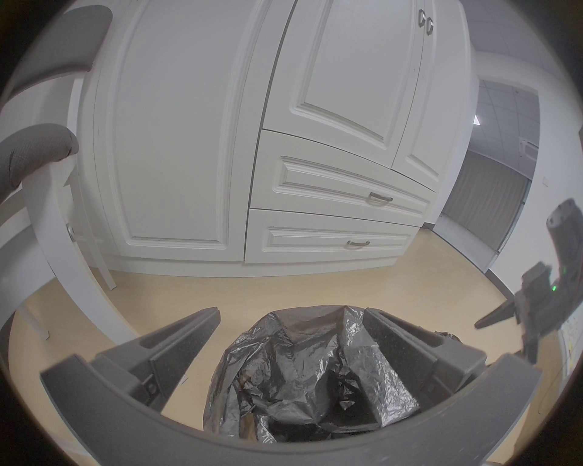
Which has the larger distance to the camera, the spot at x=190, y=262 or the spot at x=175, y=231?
the spot at x=190, y=262
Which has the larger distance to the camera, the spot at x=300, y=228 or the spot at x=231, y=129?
the spot at x=300, y=228
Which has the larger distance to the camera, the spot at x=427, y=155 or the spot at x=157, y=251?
the spot at x=427, y=155
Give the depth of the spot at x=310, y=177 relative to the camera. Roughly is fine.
37 centimetres
